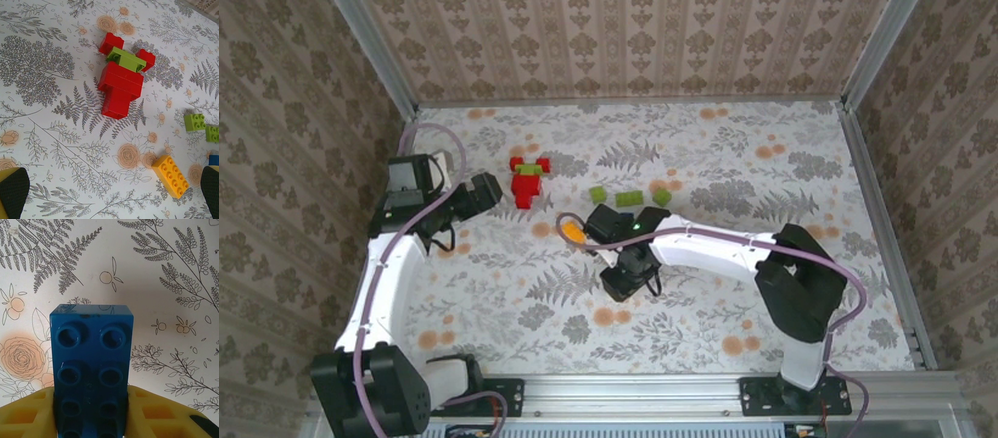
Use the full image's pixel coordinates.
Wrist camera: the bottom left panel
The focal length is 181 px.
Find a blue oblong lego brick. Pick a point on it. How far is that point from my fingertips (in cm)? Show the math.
Where the fingertips would meet: pixel (89, 395), depth ≈ 9.3 cm
Blue oblong lego brick: pixel (92, 364), depth ≈ 7.3 cm
Forward = object depth - fingertip depth = 7.3 - 9.3 = -2.0 cm
Right of the fingertips ≈ 0.1 cm
Down from the fingertips ≈ -2.1 cm
Distance = √(forward² + right² + down²) = √((-2.0)² + 0.1² + (-2.1)²) = 2.9 cm
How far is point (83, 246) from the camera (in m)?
0.12
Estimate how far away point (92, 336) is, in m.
0.07
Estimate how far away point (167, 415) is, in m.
0.07
